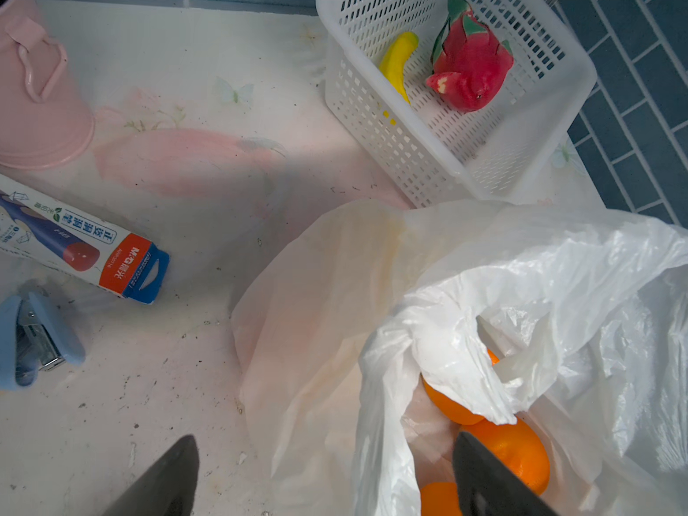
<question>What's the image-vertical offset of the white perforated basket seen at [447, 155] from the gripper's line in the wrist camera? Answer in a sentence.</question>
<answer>You need 5 centimetres up.</answer>
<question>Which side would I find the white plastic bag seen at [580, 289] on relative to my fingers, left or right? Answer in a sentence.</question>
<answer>I'm going with right.</answer>
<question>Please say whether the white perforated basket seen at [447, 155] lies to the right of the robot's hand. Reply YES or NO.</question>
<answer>YES</answer>
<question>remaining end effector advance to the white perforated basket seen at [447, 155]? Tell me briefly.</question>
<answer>Around 22 centimetres to go.</answer>
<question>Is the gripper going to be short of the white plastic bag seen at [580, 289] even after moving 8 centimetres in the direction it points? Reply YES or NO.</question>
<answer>NO</answer>
